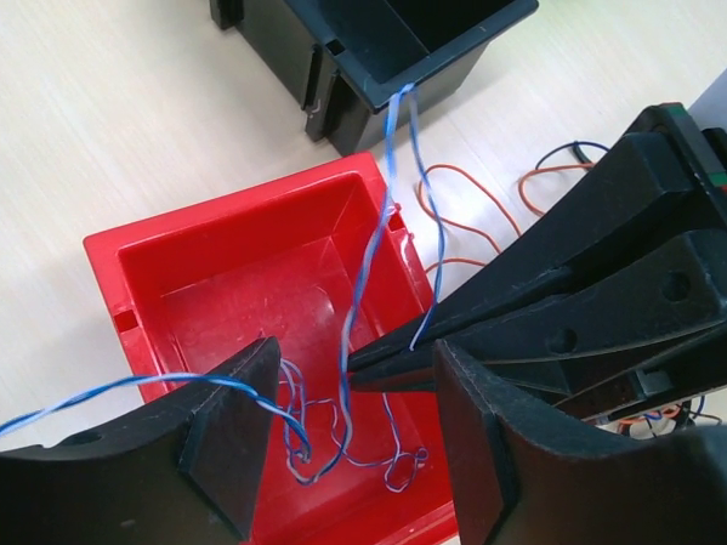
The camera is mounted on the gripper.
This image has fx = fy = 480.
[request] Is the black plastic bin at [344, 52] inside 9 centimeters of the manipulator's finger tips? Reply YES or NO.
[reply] NO
